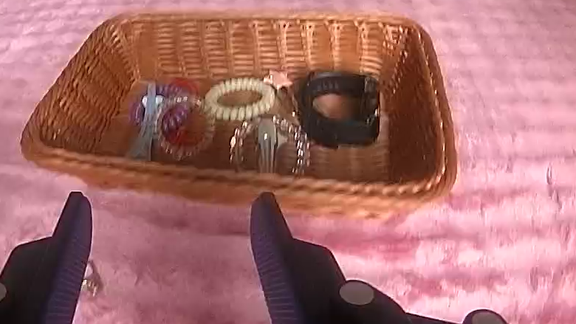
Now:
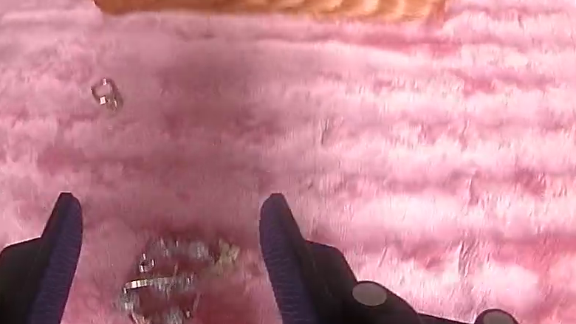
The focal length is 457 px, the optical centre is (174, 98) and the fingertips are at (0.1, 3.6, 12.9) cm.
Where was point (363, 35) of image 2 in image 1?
[326, 232]
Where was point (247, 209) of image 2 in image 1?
out of view
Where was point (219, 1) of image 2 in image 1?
[195, 190]
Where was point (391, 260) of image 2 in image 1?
out of view
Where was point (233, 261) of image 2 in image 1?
out of view
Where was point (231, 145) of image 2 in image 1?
out of view
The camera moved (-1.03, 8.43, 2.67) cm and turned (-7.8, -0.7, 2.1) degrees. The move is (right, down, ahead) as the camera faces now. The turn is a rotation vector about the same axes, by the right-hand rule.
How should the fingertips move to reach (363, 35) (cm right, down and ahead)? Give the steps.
Match in image 1: (326, 232)
Lens distortion: too large to triangulate
Estimated depth ~ 25.8 cm
Right of the camera ~ 11.5 cm
Down from the camera ~ -3.8 cm
Offset = (right, down, depth) - fingertips = (11.5, -3.8, 25.8) - (0.1, 3.6, 12.9) = (11.4, -7.4, 12.9) cm
Between the fingers? no
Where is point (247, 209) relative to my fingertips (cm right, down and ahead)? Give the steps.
Match in image 1: out of view, so can't triangulate
Estimated depth ~ 20.0 cm
Right of the camera ~ 3.3 cm
Down from the camera ~ 5.0 cm
Offset = (right, down, depth) - fingertips = (3.3, 5.0, 20.0) - (0.1, 3.6, 12.9) = (3.2, 1.4, 7.1) cm
Between the fingers? no
